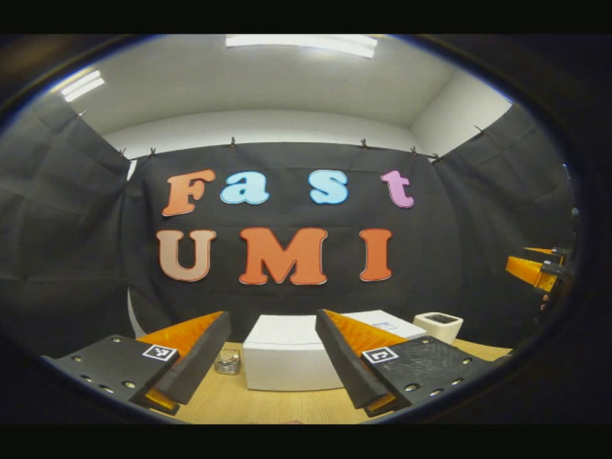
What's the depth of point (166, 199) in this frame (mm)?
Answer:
~902 millimeters
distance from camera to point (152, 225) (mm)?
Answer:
~871 millimeters
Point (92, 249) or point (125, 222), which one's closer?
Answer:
Point (92, 249)
